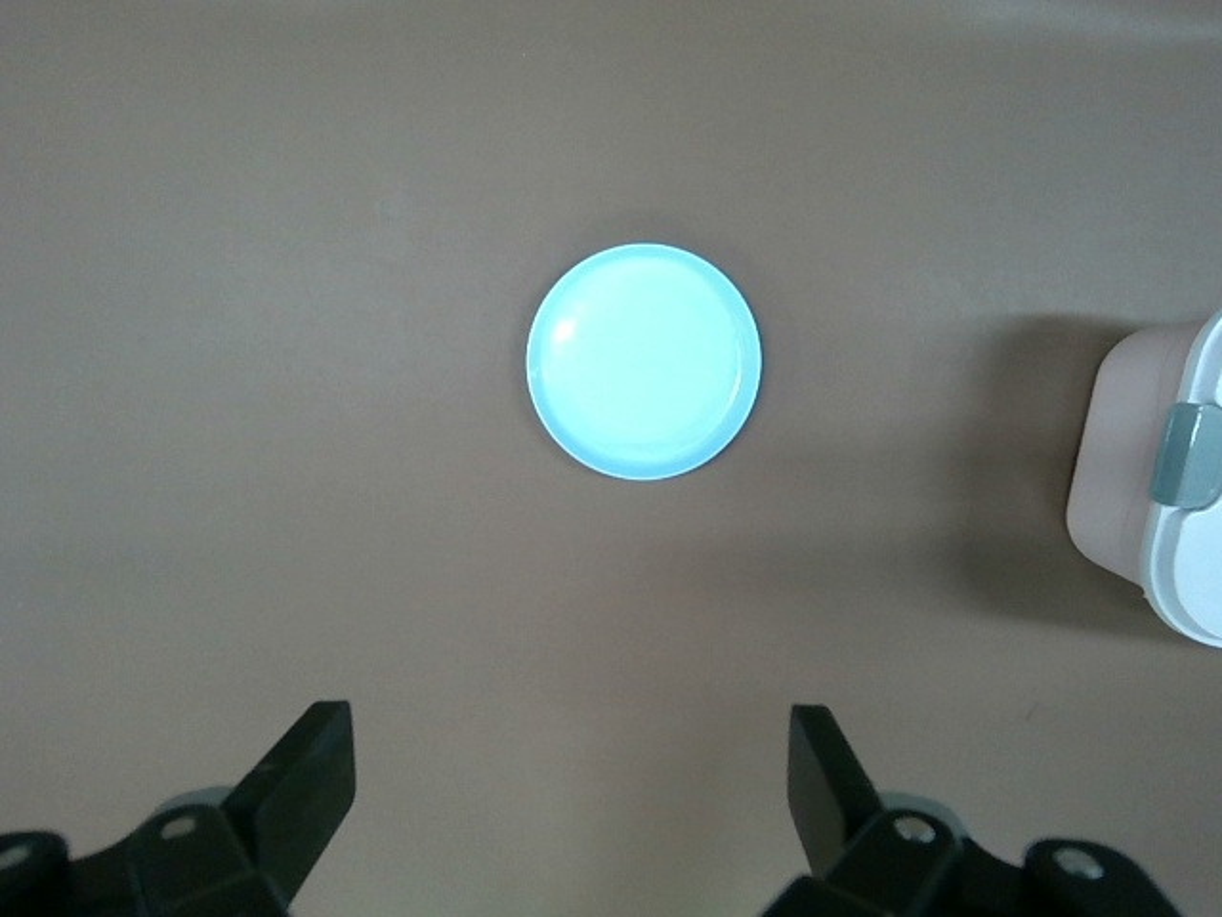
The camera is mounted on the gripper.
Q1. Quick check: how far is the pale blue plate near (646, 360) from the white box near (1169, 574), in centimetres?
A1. About 38.8 centimetres.

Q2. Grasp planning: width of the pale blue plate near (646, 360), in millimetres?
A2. About 189 millimetres.

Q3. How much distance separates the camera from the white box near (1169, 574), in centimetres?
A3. About 47.2 centimetres.

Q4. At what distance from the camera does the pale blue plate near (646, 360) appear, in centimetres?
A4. About 59.8 centimetres.

